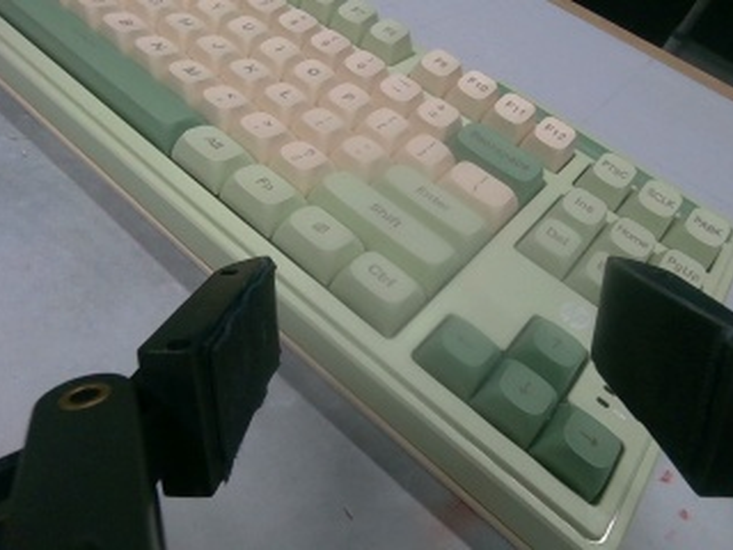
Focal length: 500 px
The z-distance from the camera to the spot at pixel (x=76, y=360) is 138 mm.
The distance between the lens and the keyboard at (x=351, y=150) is 170 mm.
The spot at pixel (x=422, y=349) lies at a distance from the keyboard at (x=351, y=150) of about 75 mm.
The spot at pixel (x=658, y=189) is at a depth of 177 mm.
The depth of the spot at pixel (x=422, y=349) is 133 mm.
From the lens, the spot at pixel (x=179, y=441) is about 69 mm away.
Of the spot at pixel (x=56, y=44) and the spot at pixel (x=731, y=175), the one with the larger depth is the spot at pixel (x=731, y=175).
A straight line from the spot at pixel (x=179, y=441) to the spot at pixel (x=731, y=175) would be 331 mm long.
